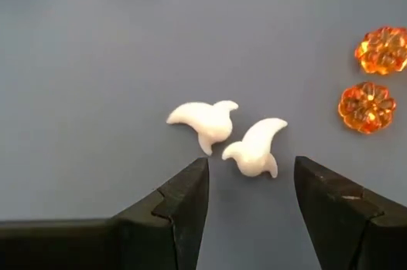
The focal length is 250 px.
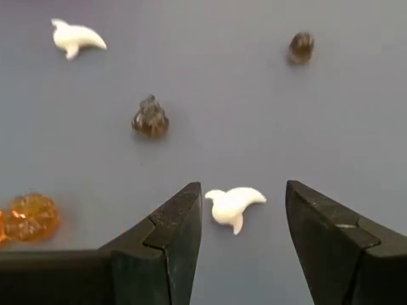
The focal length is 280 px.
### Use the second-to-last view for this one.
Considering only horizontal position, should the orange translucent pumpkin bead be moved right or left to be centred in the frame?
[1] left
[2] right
1

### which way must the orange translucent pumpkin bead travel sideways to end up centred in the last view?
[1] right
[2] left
1

